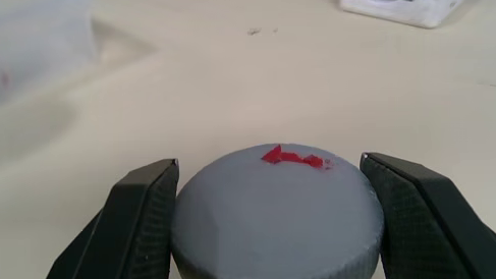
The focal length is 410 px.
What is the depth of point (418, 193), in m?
0.073
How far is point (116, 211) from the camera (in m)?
0.071
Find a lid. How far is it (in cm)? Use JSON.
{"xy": [276, 226], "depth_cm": 8.1}
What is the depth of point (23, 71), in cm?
25.8
